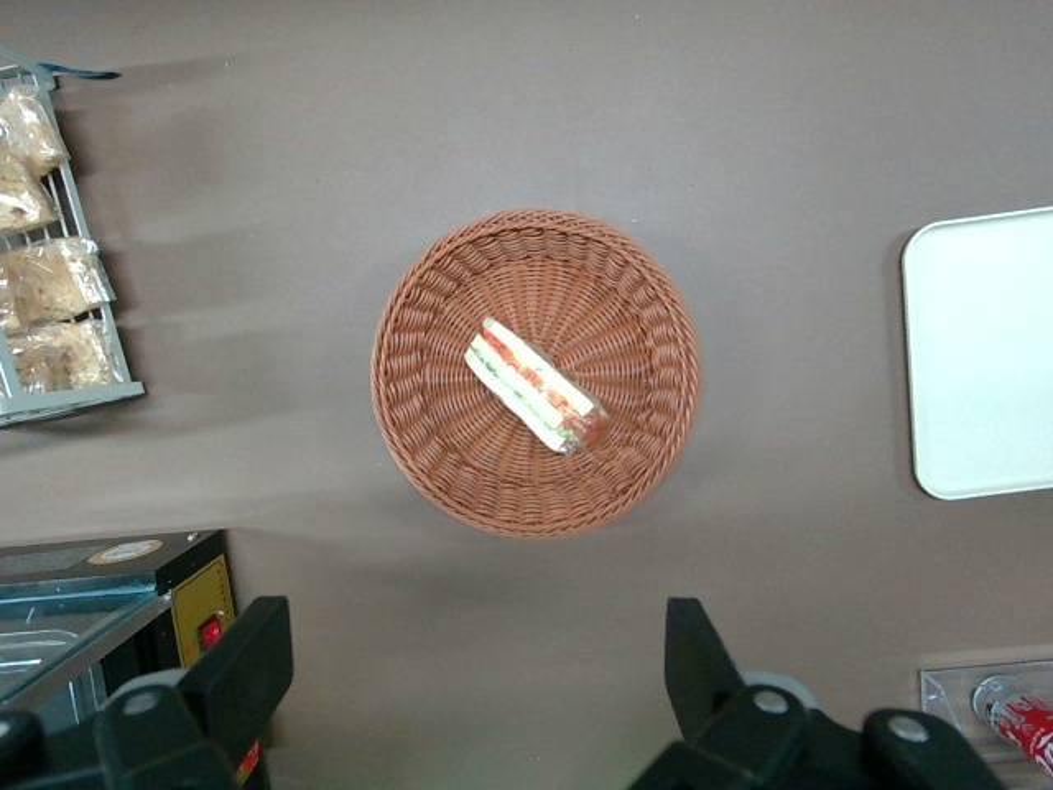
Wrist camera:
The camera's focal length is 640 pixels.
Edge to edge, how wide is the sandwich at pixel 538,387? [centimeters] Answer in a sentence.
The real width of the sandwich at pixel 538,387 is roughly 5.2 centimeters.
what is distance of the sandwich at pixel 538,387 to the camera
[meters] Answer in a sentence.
From the viewpoint of this photo, the sandwich at pixel 538,387 is 0.524 meters away.
